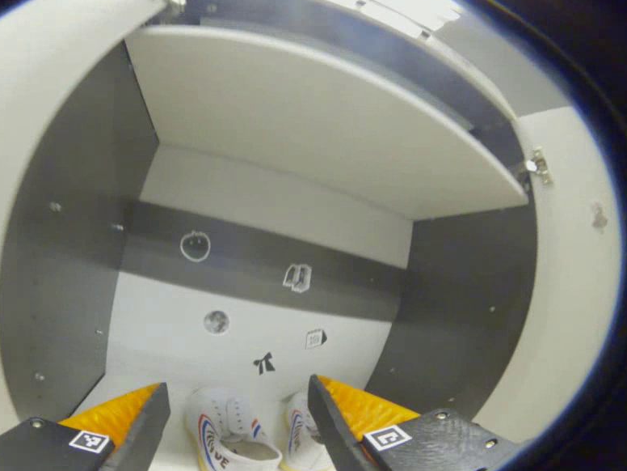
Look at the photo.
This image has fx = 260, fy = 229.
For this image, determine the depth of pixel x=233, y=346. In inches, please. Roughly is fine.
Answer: 14 inches.
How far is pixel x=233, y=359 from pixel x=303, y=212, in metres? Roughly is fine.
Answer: Estimated: 0.29 metres.
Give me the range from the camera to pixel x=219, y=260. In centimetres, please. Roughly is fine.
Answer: About 36 centimetres from the camera.
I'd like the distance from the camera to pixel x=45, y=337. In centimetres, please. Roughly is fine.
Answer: The depth is 10 centimetres.
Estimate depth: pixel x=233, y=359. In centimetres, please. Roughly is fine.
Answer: Approximately 35 centimetres.
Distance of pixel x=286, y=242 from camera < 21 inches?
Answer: yes
